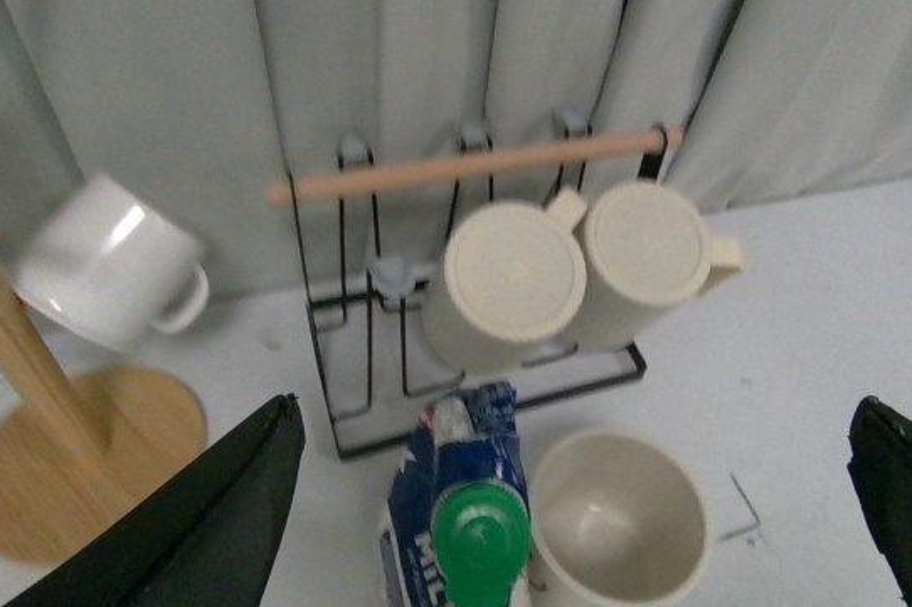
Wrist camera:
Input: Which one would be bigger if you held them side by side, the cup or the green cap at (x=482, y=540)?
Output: The cup
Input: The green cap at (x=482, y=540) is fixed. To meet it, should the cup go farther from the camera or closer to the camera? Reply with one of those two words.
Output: Closer
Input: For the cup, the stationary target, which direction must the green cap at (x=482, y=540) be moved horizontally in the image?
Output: Left
